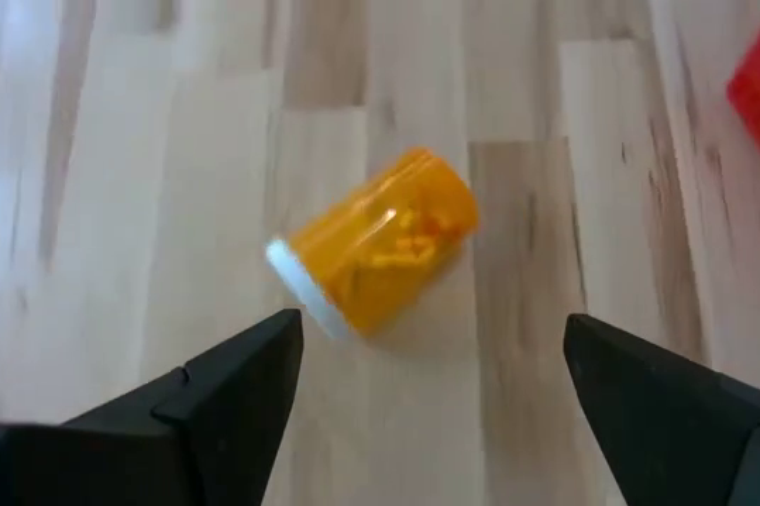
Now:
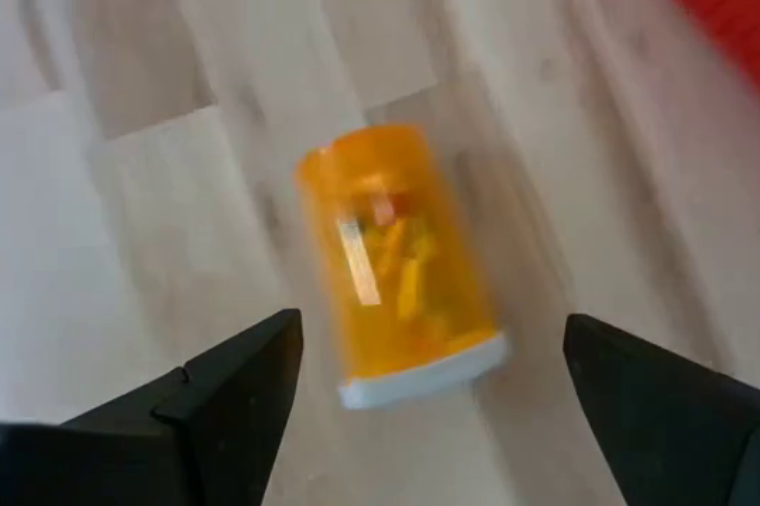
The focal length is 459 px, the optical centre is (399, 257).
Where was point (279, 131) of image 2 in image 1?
[402, 139]
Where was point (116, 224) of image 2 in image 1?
[267, 166]
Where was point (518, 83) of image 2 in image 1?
[597, 158]
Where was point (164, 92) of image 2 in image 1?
[333, 89]
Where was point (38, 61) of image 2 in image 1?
[262, 48]
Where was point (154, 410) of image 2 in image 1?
on the gripper
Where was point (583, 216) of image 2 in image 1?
[620, 276]
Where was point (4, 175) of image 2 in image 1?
[212, 113]
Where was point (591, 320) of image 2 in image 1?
on the gripper
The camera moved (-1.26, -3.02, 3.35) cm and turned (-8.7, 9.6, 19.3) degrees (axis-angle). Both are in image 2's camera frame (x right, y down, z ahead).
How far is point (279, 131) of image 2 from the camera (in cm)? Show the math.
Match in image 1: (402, 139)
Lens distortion: small
With the camera's turn undone = (402, 139) rotated by (8.7, -9.6, -19.3) degrees = (269, 79)
Shift in y = 79 − 131 = -52 px
Pixels from centre = 79 − 257 = -178 px
Depth = (focal length × move down − pixels from centre × move ahead) ÷ shift = (459 × (-3.02) − (-178) × 3.35) ÷ (-52) = (-1386.18 − (-596.3)) ÷ (-52) = -789.88 ÷ (-52) = 15.2 cm
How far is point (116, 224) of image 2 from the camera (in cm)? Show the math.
Match in image 1: (267, 166)
Lens distortion: small
With the camera's turn undone = (267, 166) rotated by (8.7, -9.6, -19.3) degrees = (135, 152)
Shift in y = 152 − 224 = -72 px
Pixels from centre = 152 − 257 = -105 px
Depth = (focal length × move down − pixels from centre × move ahead) ÷ shift = (459 × (-3.02) − (-105) × 3.35) ÷ (-72) = (-1386.18 − (-351.75)) ÷ (-72) = -1034.43 ÷ (-72) = 14.4 cm
